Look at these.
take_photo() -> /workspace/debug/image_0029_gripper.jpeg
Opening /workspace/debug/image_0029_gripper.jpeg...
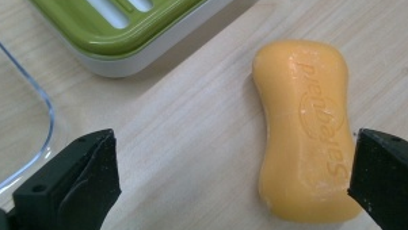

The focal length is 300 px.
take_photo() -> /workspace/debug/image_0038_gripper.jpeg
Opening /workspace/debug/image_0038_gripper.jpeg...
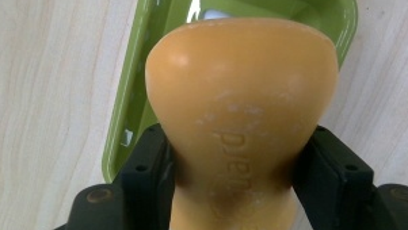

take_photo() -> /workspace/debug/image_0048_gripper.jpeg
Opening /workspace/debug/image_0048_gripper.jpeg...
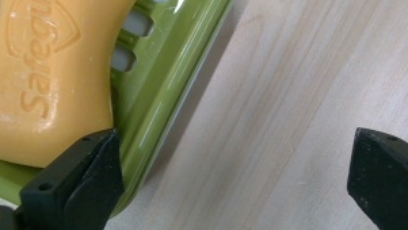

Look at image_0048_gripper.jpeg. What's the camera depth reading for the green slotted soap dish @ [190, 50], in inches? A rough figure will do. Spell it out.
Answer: Four inches
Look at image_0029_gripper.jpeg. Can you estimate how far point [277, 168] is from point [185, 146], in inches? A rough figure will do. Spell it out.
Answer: Two inches
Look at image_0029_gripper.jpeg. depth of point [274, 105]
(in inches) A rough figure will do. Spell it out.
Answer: Six inches
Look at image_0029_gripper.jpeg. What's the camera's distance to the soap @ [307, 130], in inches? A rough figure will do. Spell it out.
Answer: Five inches
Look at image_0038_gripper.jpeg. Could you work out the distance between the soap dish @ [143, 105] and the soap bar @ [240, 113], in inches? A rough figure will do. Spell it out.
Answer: Four inches
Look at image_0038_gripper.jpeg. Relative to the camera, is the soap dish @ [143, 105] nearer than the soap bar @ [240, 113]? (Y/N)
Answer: N
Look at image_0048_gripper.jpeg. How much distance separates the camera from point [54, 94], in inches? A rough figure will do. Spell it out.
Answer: Four inches
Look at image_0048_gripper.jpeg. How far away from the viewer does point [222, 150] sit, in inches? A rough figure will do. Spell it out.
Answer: Six inches
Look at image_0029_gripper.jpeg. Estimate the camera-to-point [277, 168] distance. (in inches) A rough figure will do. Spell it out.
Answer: Five inches
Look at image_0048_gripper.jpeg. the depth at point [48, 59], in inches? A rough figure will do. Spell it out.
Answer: Four inches
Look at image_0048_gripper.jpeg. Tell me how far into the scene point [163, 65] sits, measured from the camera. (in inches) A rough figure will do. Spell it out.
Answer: Five inches
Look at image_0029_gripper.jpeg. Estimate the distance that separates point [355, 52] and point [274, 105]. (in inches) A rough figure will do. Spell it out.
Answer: Three inches
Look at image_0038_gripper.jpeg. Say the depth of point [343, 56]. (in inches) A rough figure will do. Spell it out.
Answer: Five inches
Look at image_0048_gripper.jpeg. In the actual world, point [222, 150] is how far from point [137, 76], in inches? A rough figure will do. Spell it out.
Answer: Two inches
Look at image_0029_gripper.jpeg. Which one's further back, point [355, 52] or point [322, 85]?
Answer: Point [355, 52]
